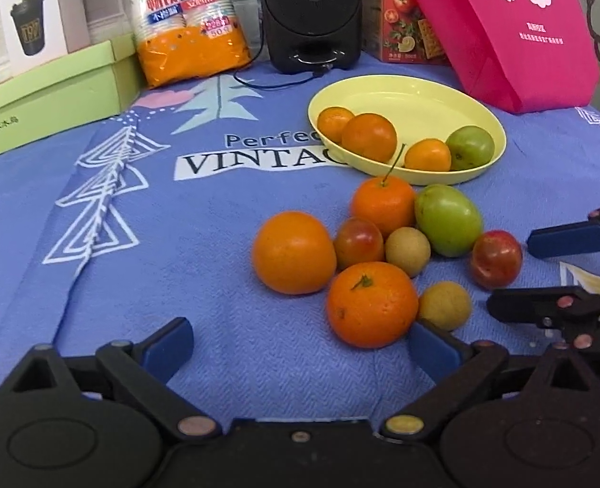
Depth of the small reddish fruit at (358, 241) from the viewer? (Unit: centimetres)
It's roughly 18.2 cm from the lens.

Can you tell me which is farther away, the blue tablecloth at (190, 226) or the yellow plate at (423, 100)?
That's the yellow plate.

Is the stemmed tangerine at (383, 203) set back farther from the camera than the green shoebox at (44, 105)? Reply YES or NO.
NO.

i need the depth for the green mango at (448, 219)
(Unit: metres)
Its depth is about 0.176 m.

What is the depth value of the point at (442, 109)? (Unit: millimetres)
It's about 340 mm away.

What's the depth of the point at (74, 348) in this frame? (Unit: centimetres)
15.5 cm.

